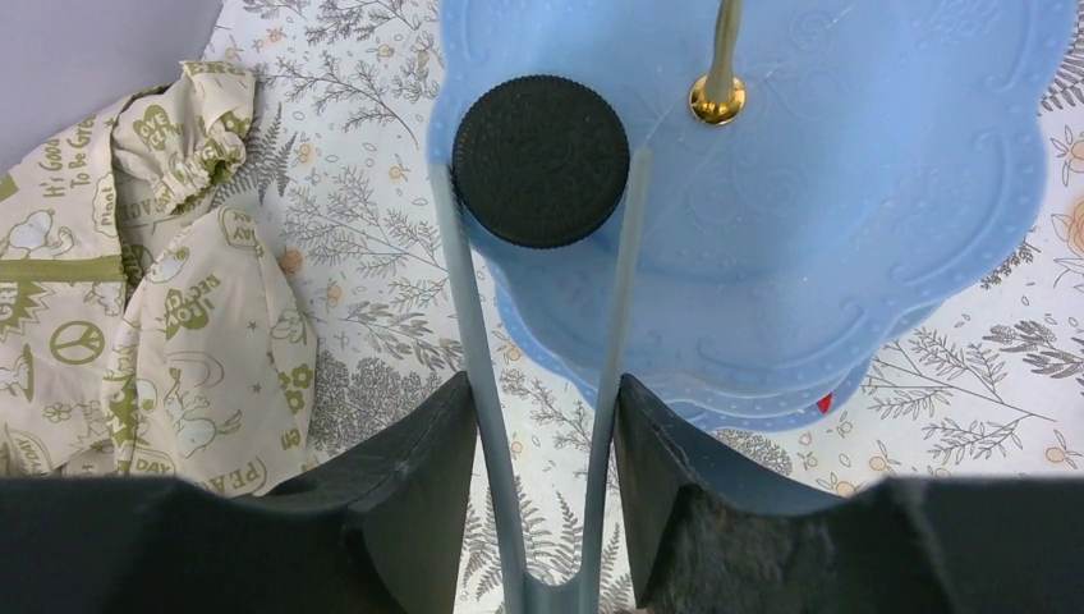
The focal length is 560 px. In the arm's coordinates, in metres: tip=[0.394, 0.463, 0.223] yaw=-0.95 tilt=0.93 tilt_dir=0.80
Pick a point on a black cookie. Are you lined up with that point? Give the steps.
Black cookie: pixel (540, 154)
Where the gripper would land if lowered vertically: (627, 351)
Gap right in the picture ≈ 0.005 m (measured parallel to the ground, though from here the point appears left of the landing spot)
Gap up in the picture ≈ 0.055 m
Picture right, in the arm's axes = (cos(yaw), sin(yaw)) = (cos(-0.95), sin(-0.95)) = (0.582, -0.813)
Picture up, in the arm's axes = (-sin(yaw), cos(yaw)) = (0.813, 0.582)
Move = gap right × picture right + gap up × picture up = 0.005 × (0.582, -0.813) + 0.055 × (0.813, 0.582) = (0.048, 0.028) m
New position = tip + move = (0.394, 0.463) + (0.048, 0.028) = (0.442, 0.491) m
Distance to move = √(0.048² + 0.028²) = 0.056 m
Lined up (within 0.02 m)? 0.056 ≥ 0.02, so no
